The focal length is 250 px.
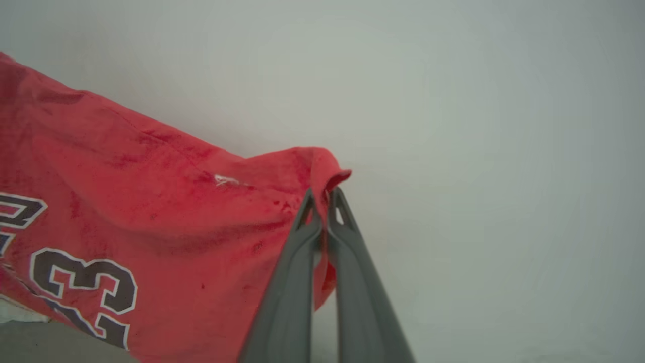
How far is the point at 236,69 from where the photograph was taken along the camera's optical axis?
0.25 m

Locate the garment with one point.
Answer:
(151, 201)

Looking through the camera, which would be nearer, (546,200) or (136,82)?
(546,200)

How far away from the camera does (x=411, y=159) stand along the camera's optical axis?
243mm

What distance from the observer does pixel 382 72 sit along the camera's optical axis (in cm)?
23.0

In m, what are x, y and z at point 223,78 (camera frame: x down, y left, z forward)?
(-0.103, 0.100, 0.254)

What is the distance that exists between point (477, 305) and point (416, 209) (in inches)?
6.50

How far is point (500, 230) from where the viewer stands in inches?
9.94

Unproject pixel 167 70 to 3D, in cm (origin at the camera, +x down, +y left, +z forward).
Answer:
(-11.9, 16.8, 26.6)

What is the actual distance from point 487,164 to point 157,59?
35.6cm

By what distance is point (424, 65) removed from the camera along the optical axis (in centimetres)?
23.5

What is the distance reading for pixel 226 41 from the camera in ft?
0.78

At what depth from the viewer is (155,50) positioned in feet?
0.85

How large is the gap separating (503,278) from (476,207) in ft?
0.35

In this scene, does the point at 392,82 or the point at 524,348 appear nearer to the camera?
the point at 392,82

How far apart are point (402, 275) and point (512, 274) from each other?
0.12 meters

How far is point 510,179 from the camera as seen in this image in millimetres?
228
